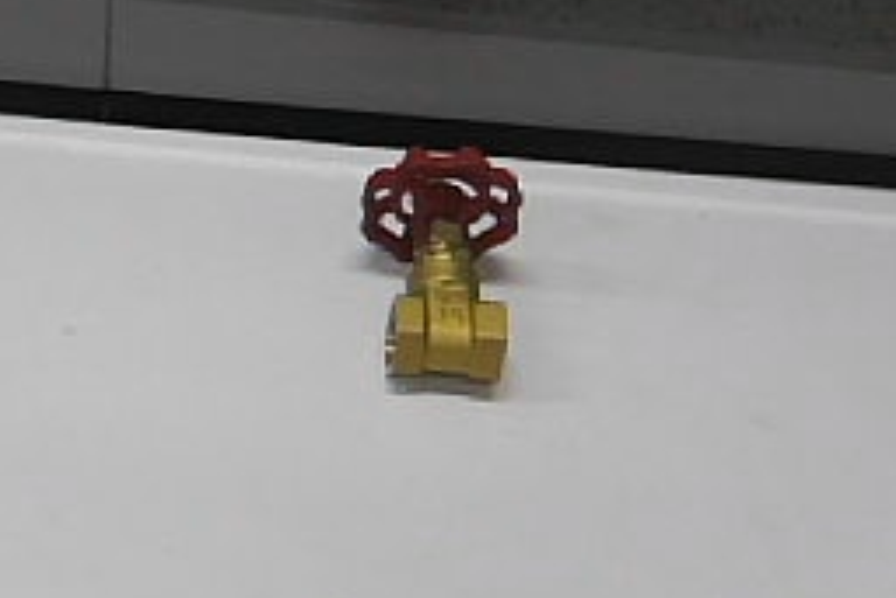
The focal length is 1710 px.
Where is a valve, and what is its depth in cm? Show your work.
Pixel: (446, 204)
Edges: (428, 371), (445, 151)
Size in the image = √((445 - 428)² + (371 - 151)²) = 221 px
Actual size ≈ 7.2 cm
Depth = focal length × actual size / size in the image = 1710 × 7.2 / 221 = 55.7 cm
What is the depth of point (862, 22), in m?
0.58
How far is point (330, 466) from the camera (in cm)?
49.3
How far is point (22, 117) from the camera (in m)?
0.61
